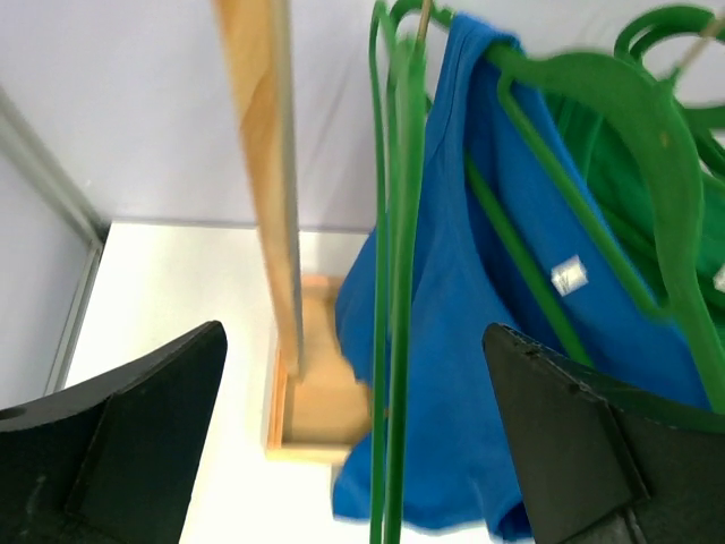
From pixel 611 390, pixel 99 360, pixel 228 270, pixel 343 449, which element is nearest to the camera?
pixel 611 390

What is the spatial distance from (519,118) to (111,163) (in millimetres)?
530

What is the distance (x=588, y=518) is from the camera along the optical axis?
0.277ft

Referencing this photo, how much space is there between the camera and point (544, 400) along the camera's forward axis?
4.11 inches

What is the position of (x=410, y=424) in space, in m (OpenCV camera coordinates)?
(0.049, 0.157, 0.467)

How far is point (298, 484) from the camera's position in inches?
20.93

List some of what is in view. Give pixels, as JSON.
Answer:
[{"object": "bare green hanger", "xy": [391, 341]}]

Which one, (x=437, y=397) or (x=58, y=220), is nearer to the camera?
(x=437, y=397)

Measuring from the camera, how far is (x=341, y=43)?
0.418 meters

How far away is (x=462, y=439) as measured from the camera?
1.261 ft

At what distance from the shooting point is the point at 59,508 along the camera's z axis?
6.8 cm

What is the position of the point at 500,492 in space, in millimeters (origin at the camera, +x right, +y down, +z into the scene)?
(99, 157, 318)

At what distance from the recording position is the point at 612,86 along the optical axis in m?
0.186

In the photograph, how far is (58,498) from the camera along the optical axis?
0.067 meters

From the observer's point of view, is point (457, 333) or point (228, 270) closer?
point (457, 333)

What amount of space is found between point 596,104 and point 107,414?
216mm

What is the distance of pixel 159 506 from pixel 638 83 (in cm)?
21.7

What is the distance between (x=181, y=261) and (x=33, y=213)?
0.186 m
